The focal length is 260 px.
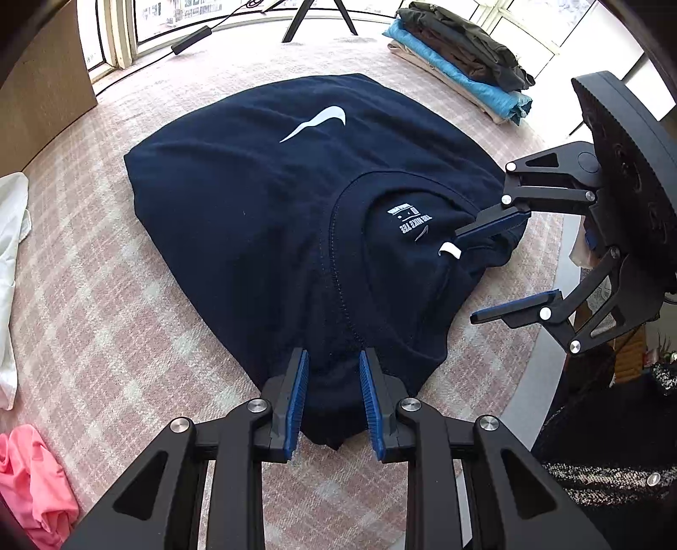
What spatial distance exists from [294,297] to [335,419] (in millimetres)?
70

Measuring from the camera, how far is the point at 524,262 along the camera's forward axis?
228 millimetres

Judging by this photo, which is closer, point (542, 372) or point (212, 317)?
point (212, 317)

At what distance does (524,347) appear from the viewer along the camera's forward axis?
0.192 meters

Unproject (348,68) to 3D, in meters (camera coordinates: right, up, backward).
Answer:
(0.020, 0.323, -0.286)

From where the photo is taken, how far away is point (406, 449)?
0.062 m

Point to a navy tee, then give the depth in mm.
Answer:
[253,211], 140 mm

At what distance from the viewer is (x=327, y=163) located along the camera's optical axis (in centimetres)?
16.9

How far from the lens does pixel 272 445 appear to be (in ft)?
0.204

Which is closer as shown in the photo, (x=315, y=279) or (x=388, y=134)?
(x=315, y=279)

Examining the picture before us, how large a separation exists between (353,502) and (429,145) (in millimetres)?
301

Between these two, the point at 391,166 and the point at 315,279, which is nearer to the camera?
the point at 315,279

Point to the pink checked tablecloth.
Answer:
(105,317)

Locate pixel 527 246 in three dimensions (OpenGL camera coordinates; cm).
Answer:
(22.6, 4.7, -24.0)

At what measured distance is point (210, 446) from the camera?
0.201ft

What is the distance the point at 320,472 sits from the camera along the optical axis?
0.416ft

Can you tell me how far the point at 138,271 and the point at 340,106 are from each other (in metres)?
0.221

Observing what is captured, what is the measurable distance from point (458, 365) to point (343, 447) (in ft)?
0.331

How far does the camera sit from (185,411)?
4.77 inches
